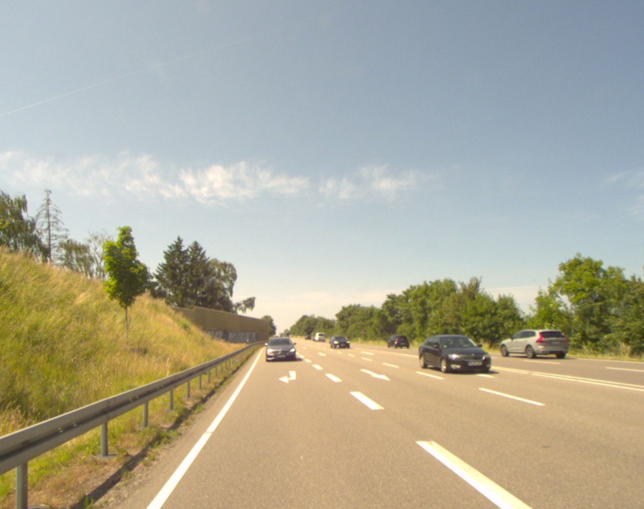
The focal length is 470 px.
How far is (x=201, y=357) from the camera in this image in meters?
28.3

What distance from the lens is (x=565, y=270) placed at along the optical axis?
35943 mm

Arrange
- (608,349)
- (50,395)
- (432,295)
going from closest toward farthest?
(50,395)
(608,349)
(432,295)

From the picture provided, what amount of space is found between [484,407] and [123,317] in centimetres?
1774

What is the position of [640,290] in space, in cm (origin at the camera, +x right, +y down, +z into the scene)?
(1862, 234, 2931)

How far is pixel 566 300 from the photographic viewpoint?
34.5 m

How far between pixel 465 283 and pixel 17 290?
4578cm

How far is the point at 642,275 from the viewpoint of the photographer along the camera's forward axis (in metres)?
32.9

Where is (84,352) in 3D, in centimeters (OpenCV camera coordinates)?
(-793, 324, 1462)

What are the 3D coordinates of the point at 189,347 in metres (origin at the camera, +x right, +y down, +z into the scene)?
(-8.86, 6.12, 29.56)

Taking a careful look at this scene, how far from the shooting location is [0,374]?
10.8m

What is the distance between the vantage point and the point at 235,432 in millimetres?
7638

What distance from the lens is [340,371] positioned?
20.3m

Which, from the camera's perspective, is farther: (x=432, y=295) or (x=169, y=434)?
(x=432, y=295)

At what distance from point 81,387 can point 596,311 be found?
3118 cm

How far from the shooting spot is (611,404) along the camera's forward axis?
1016 centimetres

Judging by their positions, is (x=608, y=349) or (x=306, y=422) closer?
(x=306, y=422)

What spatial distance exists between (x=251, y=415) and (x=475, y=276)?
47.7 meters

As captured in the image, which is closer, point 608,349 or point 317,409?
point 317,409

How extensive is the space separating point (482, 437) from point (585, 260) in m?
31.6

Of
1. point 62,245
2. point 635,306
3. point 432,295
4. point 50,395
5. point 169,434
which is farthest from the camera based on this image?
point 432,295

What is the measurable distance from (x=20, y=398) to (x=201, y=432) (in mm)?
5303

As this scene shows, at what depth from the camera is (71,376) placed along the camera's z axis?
504 inches
